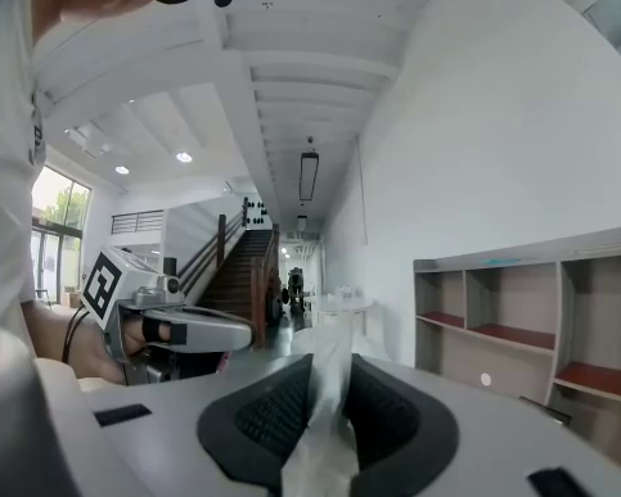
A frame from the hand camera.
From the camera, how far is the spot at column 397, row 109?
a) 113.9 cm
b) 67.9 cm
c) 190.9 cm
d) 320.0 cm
a

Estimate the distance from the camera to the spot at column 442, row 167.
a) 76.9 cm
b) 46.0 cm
a

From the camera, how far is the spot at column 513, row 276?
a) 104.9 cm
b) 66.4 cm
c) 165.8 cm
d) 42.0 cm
d

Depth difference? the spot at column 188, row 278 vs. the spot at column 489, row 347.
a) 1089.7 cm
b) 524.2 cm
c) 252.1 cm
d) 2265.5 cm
c

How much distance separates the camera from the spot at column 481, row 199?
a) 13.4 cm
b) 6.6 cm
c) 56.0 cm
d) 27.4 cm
c

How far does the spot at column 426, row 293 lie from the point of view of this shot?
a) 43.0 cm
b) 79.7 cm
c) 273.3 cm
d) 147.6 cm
b

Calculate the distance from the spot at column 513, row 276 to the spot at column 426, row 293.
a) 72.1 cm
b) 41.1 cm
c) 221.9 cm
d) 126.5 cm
b

